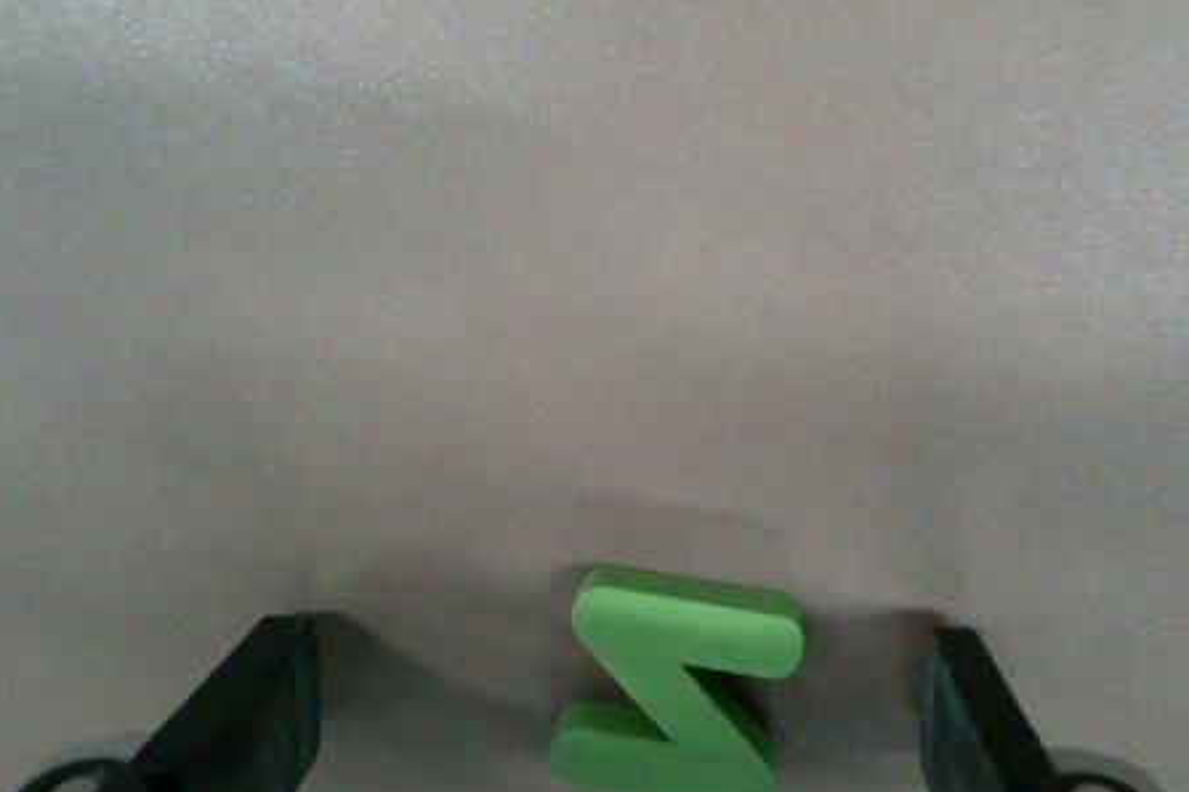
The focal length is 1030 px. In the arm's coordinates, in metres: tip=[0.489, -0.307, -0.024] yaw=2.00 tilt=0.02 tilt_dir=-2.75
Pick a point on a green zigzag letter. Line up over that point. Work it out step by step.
Green zigzag letter: at (687, 745)
Spot straight below the gripper: (622, 674)
Gap right in the picture ≈ 0.010 m
Gap up in the picture ≈ 0.001 m
Picture right, in the arm's axes = (cos(yaw), sin(yaw)) = (cos(2.00), sin(2.00)) = (-0.416, 0.909)
Picture up, in the arm's axes = (-sin(yaw), cos(yaw)) = (-0.909, -0.416)
Move = gap right · picture right + gap up · picture up = 0.010 · (-0.416, 0.909) + 0.001 · (-0.909, -0.416) = (-0.005, 0.009) m
Target = tip + move = (0.489, -0.307) + (-0.005, 0.009) = (0.484, -0.298) m
Length of the move = √((-0.005)² + 0.009²) = 0.010 m
Already lined up (within 0.02 m)? 0.010 < 0.02, so yes
